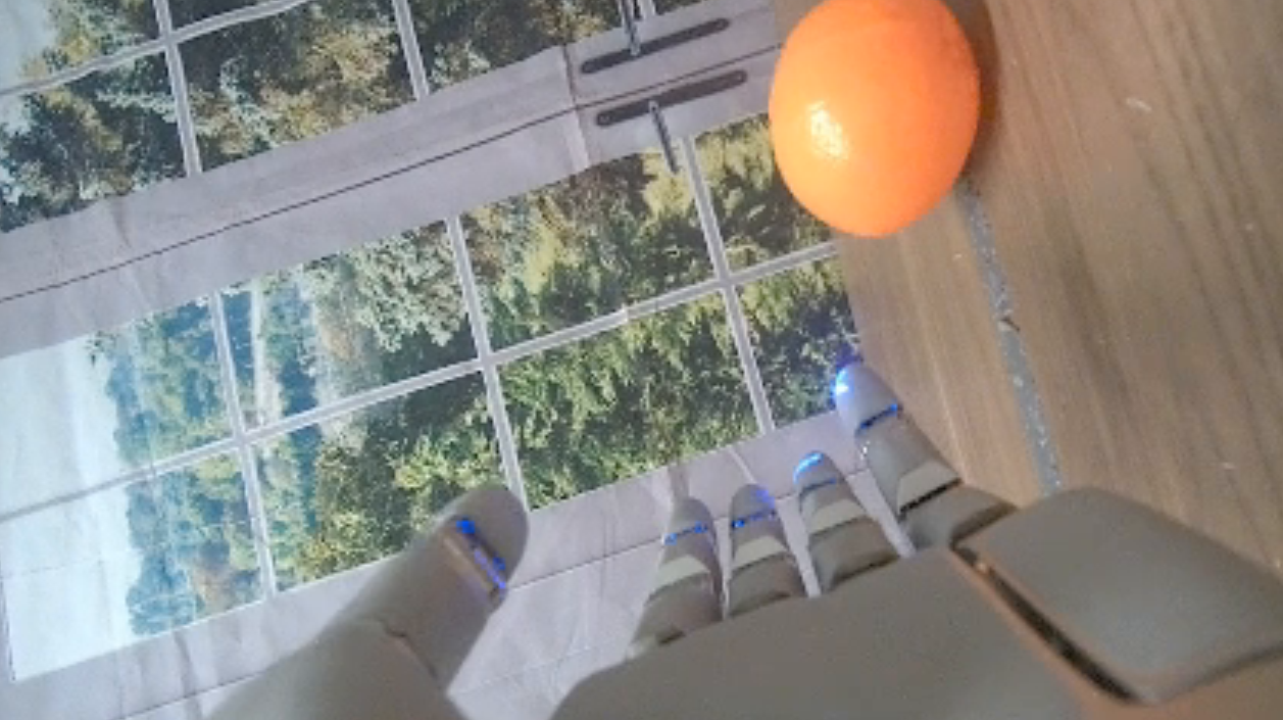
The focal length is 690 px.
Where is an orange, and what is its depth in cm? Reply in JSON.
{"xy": [877, 105], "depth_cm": 21.9}
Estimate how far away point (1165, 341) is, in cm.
17.4
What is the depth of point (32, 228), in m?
0.555
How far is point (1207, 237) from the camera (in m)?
0.151
